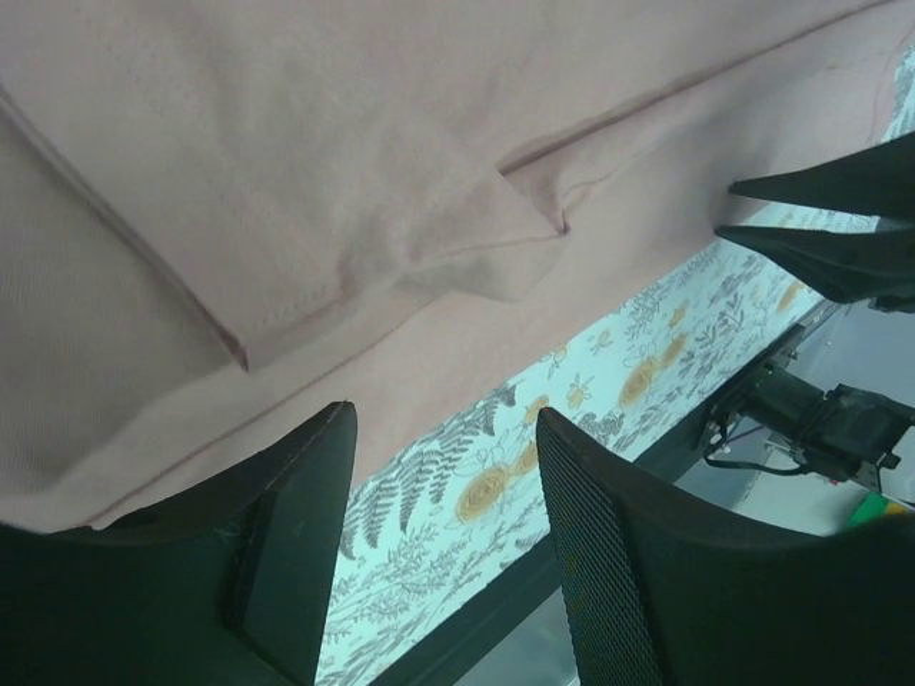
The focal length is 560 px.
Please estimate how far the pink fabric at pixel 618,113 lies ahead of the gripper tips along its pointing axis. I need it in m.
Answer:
Looks like 0.138m.
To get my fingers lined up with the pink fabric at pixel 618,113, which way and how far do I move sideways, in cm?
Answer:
It's 7.1cm right.
